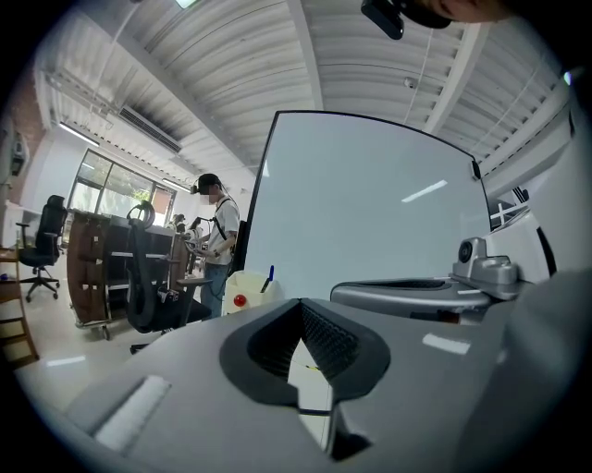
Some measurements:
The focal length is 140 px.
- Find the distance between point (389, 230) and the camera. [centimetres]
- The camera is 41cm from point (389, 230).
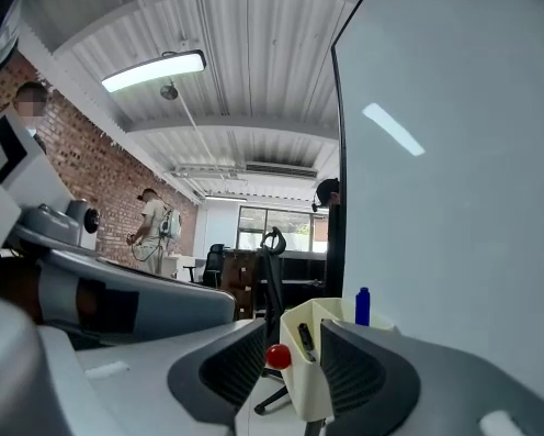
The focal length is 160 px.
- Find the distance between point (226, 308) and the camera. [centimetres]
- The camera is 9cm from point (226, 308).
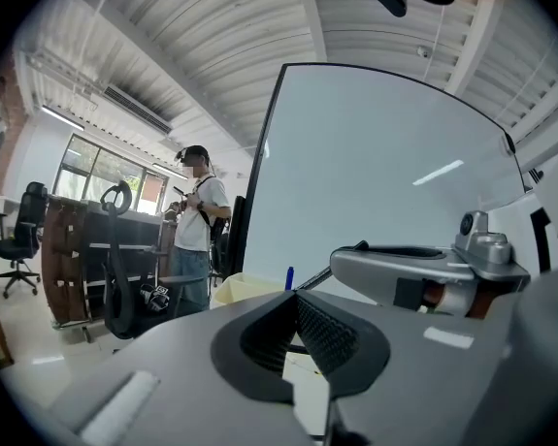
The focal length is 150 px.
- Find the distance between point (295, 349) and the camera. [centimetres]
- The camera is 25cm from point (295, 349).
